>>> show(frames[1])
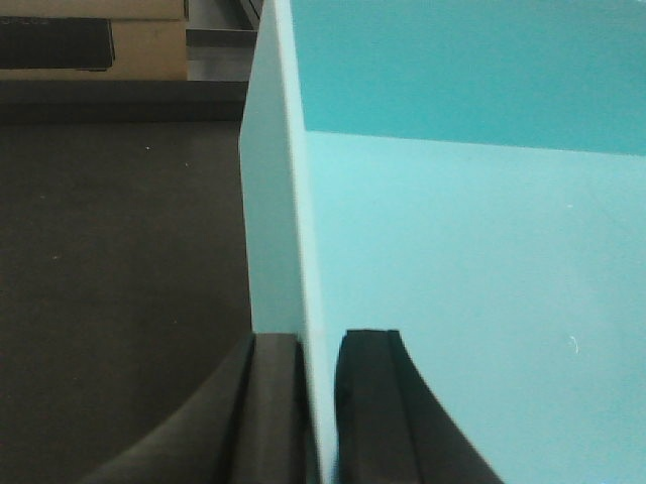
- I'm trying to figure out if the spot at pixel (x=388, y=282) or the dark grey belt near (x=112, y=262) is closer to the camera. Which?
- the spot at pixel (x=388, y=282)
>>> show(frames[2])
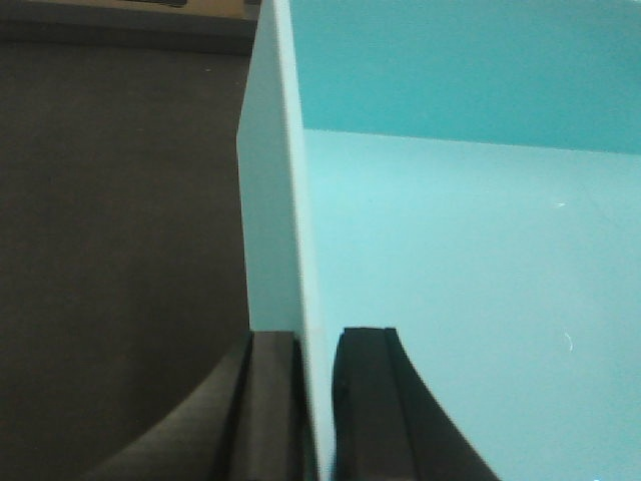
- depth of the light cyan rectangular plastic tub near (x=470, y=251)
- 9.5 inches
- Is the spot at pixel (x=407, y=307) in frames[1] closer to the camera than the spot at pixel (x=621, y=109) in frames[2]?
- yes
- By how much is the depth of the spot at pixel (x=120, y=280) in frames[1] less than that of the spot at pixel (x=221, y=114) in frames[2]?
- 7.7 inches
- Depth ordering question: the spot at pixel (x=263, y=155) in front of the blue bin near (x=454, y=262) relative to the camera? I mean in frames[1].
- yes
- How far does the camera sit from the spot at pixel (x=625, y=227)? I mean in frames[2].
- 11.0 inches
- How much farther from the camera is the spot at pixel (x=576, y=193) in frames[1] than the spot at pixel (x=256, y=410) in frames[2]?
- 7.1 inches
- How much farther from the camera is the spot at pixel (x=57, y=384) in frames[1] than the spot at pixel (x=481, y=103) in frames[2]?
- 9.9 inches
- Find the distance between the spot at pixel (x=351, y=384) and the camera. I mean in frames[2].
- 3.5 inches
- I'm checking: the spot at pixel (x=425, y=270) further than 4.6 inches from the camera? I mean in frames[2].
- yes
